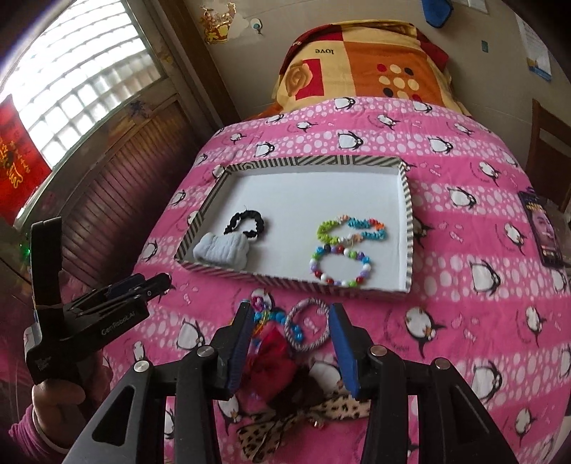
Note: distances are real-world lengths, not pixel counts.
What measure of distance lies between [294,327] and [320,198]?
20.2cm

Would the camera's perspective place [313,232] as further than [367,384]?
Yes

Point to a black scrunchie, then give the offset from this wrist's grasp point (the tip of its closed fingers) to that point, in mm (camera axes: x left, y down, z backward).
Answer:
(246, 223), offset (68, -85, -225)

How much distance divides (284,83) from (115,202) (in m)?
0.59

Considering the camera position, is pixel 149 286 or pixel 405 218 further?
pixel 405 218

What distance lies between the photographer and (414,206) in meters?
0.28

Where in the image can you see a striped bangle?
(309, 328)

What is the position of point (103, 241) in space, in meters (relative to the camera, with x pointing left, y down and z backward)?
(0.461, -0.031, -0.408)

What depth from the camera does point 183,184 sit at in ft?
1.58

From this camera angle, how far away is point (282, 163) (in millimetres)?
380

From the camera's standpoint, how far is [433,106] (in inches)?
14.01

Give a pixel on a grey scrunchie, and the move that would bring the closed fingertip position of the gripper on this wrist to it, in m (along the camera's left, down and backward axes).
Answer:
(221, 250), offset (0.089, -0.040, -0.158)

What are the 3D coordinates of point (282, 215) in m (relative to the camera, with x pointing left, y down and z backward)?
(0.009, -0.060, -0.342)

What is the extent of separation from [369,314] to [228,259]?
0.608ft

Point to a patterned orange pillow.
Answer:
(360, 61)

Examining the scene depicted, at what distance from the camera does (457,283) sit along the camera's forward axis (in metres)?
0.21

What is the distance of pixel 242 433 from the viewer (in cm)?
16.3

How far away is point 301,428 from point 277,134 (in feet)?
1.82

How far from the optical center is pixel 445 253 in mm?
235

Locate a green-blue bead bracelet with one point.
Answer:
(353, 228)

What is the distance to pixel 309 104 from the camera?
0.48 metres

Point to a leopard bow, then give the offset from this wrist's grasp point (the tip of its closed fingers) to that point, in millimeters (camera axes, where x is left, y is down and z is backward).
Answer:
[302, 415], offset (-13, 122, -44)

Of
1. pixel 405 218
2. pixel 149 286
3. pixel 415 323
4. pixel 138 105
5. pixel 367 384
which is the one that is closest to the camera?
pixel 367 384
